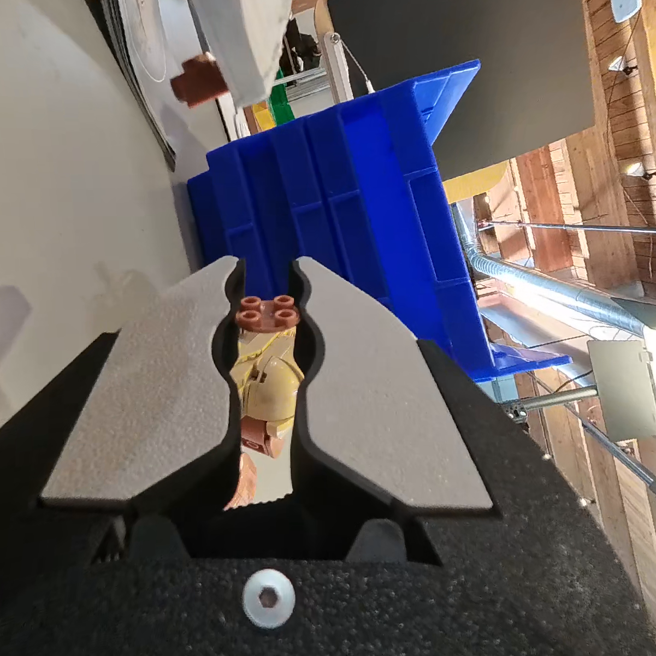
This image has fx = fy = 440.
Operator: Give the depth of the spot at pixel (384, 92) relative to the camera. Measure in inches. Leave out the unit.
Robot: 11.6
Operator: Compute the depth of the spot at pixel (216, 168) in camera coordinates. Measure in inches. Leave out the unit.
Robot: 12.1
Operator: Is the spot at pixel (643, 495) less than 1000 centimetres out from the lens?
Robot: Yep.
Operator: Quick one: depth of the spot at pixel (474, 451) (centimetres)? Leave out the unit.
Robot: 7.8
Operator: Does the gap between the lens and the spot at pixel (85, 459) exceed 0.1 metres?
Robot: Nope.
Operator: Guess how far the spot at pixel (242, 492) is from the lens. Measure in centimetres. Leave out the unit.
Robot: 17.8
